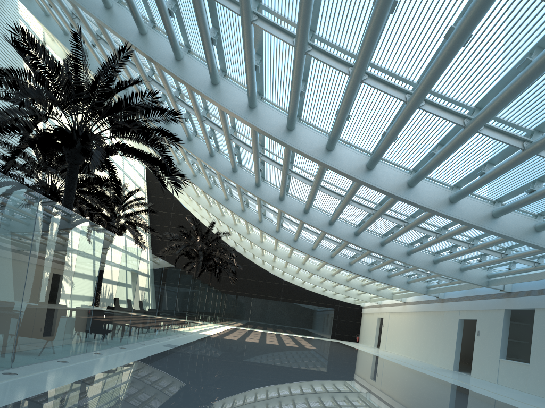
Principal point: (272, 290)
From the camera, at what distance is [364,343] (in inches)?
1502

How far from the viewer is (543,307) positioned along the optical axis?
13.9 metres

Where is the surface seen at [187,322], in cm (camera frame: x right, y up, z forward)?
(-395, -148, 2148)

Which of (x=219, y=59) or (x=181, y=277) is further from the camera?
(x=181, y=277)

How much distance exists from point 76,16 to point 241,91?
22.7 feet

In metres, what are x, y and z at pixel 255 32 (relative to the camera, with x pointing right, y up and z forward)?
(-0.30, 4.42, 7.95)

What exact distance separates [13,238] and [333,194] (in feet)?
28.8

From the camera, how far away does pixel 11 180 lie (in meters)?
6.23

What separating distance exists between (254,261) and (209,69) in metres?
31.0

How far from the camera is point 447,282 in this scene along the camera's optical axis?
63.9 ft

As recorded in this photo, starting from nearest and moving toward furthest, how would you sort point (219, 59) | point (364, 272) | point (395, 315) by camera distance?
1. point (219, 59)
2. point (364, 272)
3. point (395, 315)

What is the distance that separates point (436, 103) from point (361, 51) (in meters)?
1.50

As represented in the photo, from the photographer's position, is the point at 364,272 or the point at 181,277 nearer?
the point at 181,277

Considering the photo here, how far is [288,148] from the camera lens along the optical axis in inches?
401

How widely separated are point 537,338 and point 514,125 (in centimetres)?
919

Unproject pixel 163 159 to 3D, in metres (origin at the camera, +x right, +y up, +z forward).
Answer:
(-2.37, 2.86, 10.11)

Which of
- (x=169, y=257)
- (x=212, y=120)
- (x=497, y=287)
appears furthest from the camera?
(x=169, y=257)

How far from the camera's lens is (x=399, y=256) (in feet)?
52.5

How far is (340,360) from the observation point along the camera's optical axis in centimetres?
1761

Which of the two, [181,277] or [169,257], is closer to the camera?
[181,277]

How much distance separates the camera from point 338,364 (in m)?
16.0

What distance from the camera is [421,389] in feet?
38.4

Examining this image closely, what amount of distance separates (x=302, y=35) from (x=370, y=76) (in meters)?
1.22
